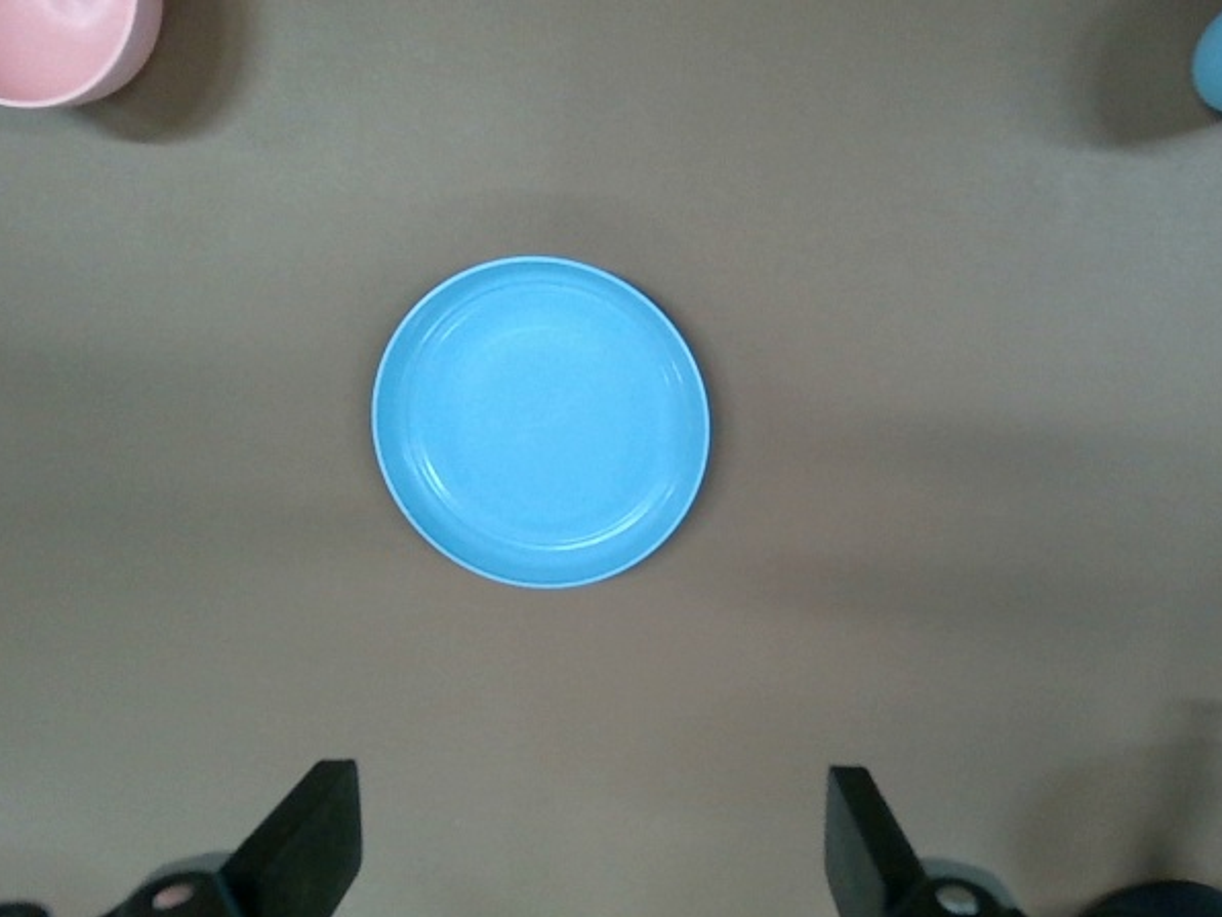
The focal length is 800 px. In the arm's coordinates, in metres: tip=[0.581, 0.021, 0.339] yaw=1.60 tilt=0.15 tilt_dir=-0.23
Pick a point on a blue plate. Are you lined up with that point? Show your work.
Blue plate: at (540, 399)
Spot straight below the gripper: (650, 451)
Offset right in the picture ≈ -0.066 m
Offset up in the picture ≈ 0.032 m
Picture right, in the arm's axes = (cos(yaw), sin(yaw)) = (cos(1.60), sin(1.60)) = (-0.029, 1.000)
Picture up, in the arm's axes = (-sin(yaw), cos(yaw)) = (-1.000, -0.029)
Move = offset right × picture right + offset up × picture up = -0.066 × (-0.029, 1.000) + 0.032 × (-1.000, -0.029) = (-0.030, -0.067) m
New position = tip + move = (0.581, 0.021) + (-0.030, -0.067) = (0.551, -0.046) m
Length of the move = √((-0.030)² + (-0.067)²) = 0.073 m
Lined up (within 0.02 m)? 0.073 ≥ 0.02, so no
